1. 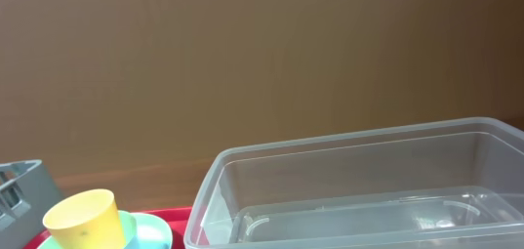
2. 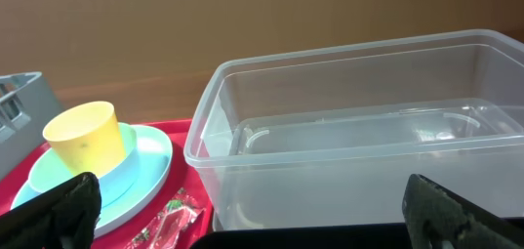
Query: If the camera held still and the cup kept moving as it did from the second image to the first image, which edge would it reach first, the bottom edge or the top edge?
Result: The bottom edge
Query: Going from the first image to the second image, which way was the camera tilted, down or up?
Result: Down
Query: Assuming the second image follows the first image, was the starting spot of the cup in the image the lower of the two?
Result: Yes
